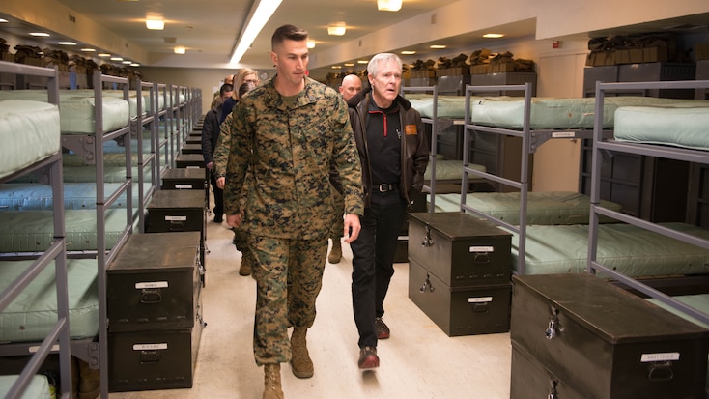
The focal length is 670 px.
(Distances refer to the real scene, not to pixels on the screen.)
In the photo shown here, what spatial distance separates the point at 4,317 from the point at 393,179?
2.36 m

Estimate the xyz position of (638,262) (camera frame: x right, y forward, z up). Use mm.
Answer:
(2047, 4832, -452)

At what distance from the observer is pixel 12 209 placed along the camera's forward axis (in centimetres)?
608

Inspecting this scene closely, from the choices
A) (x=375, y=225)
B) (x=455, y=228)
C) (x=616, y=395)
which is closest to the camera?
(x=616, y=395)

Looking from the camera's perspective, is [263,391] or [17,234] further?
[17,234]

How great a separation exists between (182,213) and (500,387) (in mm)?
3229

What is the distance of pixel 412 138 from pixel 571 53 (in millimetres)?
6185

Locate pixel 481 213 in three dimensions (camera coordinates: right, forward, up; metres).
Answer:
(1.08, 5.69, -0.11)

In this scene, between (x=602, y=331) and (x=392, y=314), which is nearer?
(x=602, y=331)

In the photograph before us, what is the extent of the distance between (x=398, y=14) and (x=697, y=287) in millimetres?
9113

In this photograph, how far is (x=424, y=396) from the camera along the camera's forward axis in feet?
12.9

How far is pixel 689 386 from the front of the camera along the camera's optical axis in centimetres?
294

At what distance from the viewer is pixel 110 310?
12.6 feet

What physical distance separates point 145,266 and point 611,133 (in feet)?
12.5

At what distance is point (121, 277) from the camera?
385cm

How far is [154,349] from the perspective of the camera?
3919 mm

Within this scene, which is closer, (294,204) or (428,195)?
(294,204)

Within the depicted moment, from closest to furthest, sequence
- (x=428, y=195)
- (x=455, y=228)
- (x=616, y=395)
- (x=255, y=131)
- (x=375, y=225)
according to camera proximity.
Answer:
(x=616, y=395), (x=255, y=131), (x=375, y=225), (x=455, y=228), (x=428, y=195)

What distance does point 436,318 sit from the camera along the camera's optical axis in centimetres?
523

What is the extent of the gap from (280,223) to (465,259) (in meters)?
1.89

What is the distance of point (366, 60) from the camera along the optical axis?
19.5 metres

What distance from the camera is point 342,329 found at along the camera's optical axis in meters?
5.08

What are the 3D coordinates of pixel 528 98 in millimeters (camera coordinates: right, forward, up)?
(1284, 4945, 747)
